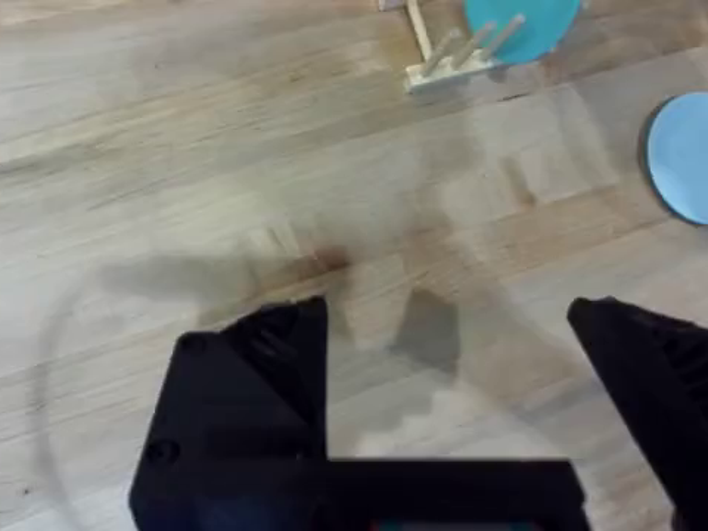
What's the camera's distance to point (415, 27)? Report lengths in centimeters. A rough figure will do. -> 42 cm
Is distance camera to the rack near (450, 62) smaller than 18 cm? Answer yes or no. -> No
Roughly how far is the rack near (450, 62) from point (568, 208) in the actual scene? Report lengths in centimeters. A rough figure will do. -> 15 cm
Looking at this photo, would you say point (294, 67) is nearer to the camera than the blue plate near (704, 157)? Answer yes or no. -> Yes
